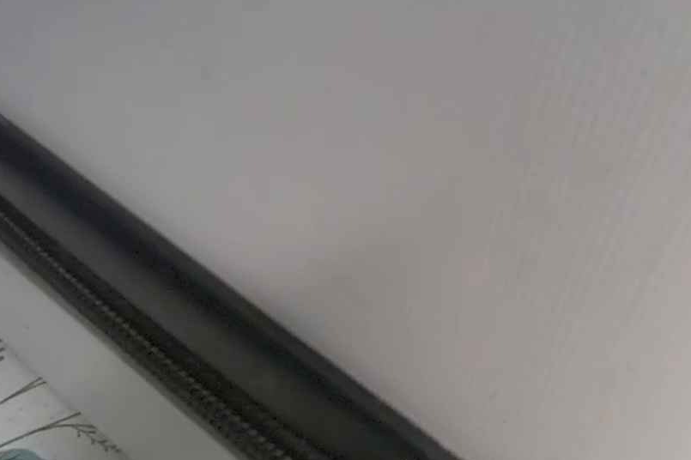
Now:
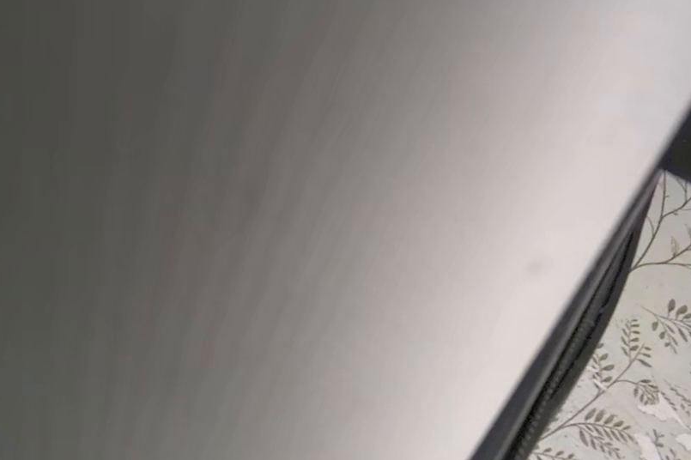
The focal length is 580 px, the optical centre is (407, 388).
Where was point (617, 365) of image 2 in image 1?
out of view
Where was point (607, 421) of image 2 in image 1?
out of view
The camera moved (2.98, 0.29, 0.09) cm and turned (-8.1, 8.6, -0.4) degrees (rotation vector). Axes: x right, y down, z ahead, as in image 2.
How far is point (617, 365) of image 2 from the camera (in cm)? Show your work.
Match in image 1: out of view, so can't triangulate
Depth by eye ~ 28.3 cm
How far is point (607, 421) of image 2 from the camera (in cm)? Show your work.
Match in image 1: out of view, so can't triangulate
Depth by eye ~ 26.2 cm
